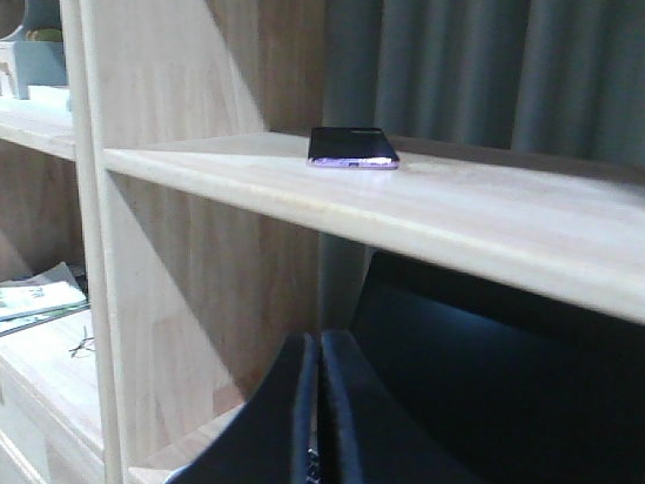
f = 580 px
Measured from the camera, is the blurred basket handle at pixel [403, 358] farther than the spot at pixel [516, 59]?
This photo doesn't show any blurred basket handle.
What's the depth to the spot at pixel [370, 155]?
47.8 cm.
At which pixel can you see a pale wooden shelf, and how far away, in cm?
[491, 220], 32.6 cm
